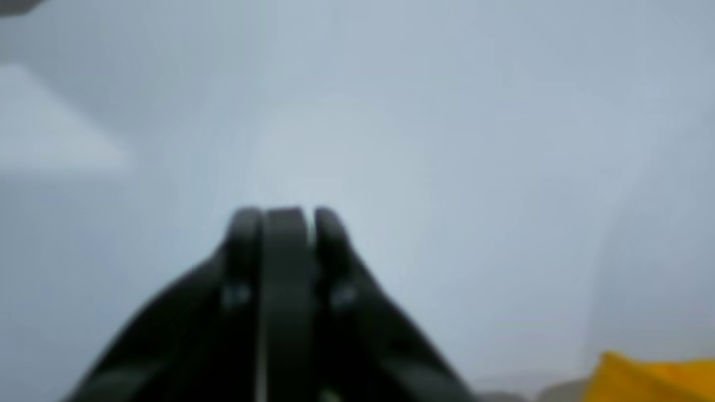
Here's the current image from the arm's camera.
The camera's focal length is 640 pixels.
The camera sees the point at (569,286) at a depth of 25.0 cm.
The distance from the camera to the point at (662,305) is 24.2 cm.
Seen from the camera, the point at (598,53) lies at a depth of 27.3 cm.
